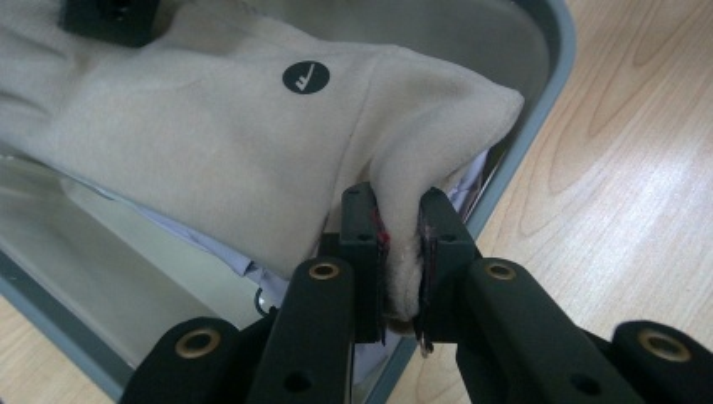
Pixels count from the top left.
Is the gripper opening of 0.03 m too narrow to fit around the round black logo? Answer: No
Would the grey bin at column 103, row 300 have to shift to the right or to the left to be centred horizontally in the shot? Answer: Right
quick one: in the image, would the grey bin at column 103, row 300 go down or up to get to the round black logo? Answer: Up
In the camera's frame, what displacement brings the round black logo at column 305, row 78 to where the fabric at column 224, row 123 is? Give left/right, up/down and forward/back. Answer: Left: 0.03 m, down: 0.02 m and back: 0.01 m
